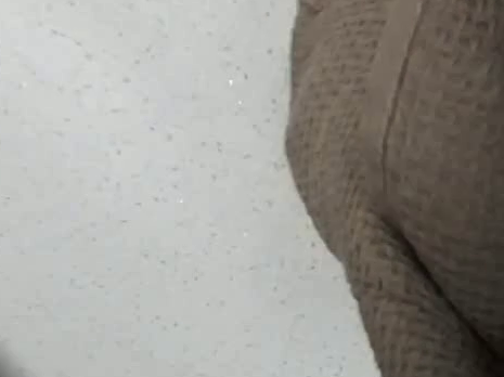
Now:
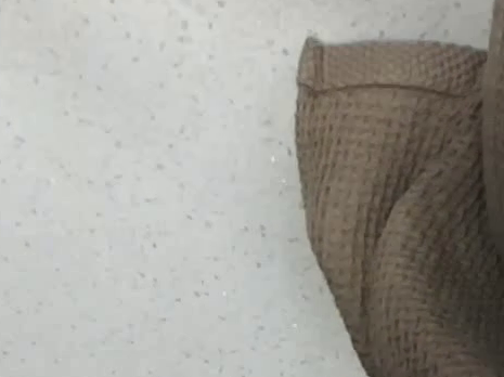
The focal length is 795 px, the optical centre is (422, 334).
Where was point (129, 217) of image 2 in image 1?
[96, 124]
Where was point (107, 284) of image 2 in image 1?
[73, 185]
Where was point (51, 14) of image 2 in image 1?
out of view
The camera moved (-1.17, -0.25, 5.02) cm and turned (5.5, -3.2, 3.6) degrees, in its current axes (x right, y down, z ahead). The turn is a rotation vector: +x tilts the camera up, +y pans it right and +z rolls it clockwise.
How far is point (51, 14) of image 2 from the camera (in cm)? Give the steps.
Match in image 1: out of view, so can't triangulate
Estimated depth ≈ 31.0 cm
